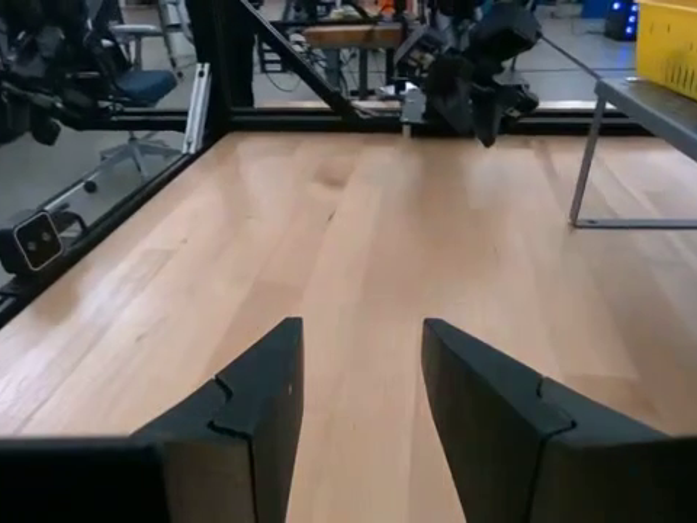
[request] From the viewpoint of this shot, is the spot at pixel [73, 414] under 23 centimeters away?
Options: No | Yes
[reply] No
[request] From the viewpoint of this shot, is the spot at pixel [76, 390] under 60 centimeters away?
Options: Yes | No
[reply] Yes
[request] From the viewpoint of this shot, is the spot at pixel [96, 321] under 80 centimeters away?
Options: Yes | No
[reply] Yes
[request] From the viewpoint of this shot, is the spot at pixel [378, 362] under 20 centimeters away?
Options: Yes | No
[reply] No
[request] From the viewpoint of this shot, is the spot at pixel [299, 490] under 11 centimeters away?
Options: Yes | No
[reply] No
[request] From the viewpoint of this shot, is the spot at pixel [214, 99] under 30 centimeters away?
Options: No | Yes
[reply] No
